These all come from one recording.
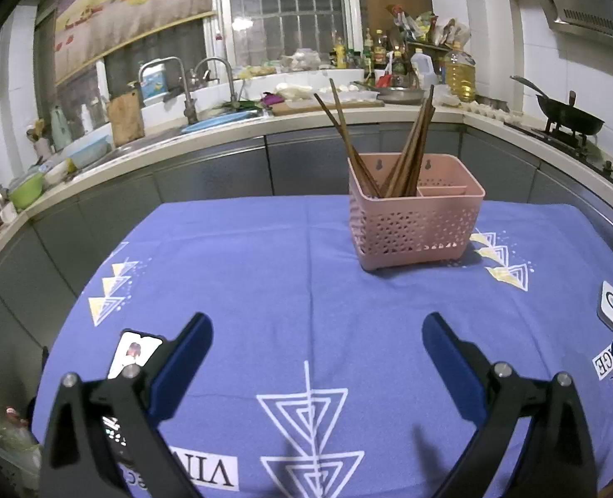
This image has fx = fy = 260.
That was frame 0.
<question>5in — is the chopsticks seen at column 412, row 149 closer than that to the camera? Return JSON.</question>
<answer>{"estimate": false}</answer>
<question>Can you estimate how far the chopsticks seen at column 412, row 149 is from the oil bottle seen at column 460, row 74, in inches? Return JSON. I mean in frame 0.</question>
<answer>{"estimate_in": 39.1}</answer>
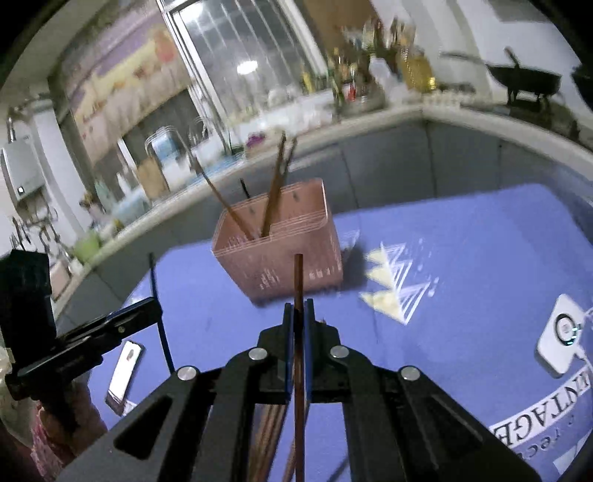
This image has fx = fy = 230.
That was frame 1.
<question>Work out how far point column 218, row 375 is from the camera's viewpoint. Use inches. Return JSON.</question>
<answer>{"estimate_in": 2.7}</answer>
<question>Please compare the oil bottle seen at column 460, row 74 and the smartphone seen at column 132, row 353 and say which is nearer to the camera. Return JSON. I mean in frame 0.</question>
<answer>{"estimate": "smartphone"}</answer>
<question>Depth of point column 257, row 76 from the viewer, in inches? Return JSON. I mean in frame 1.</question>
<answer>{"estimate_in": 43.6}</answer>
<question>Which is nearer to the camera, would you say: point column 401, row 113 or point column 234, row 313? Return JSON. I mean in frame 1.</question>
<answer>{"estimate": "point column 234, row 313"}</answer>
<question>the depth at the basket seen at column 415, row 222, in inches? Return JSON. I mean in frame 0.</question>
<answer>{"estimate_in": 10.7}</answer>
